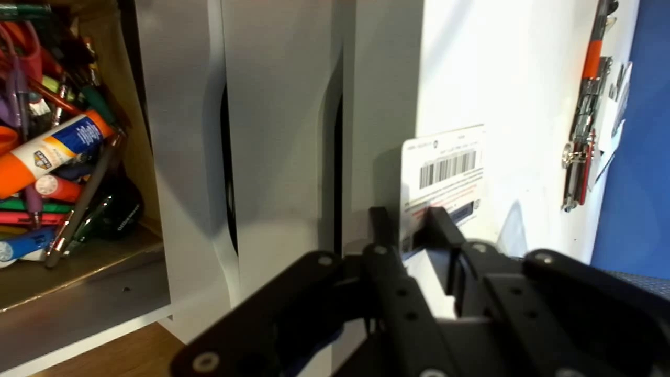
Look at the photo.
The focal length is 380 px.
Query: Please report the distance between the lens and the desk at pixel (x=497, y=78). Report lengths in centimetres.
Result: 20.5 centimetres
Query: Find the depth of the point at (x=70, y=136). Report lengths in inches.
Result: 12.8 inches
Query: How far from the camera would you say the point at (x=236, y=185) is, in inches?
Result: 10.1 inches
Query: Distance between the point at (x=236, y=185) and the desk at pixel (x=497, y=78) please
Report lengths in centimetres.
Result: 17.0 centimetres
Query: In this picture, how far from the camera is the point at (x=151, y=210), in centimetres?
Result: 37.5 centimetres
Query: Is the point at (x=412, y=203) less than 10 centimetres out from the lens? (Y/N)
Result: N
